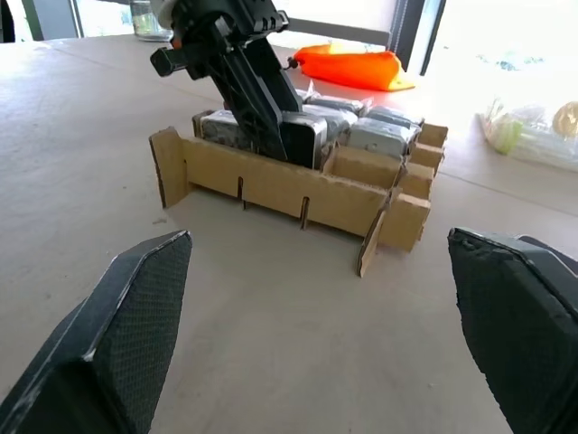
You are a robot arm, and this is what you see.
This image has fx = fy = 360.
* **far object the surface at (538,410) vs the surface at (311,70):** the surface at (311,70)
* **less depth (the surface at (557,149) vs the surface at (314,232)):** the surface at (314,232)
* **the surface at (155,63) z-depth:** 19.9 centimeters
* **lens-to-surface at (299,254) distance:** 21.9 centimeters
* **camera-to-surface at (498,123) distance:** 37.6 centimeters
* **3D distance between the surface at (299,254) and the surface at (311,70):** 39.9 centimeters
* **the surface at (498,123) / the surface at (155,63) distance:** 34.7 centimeters
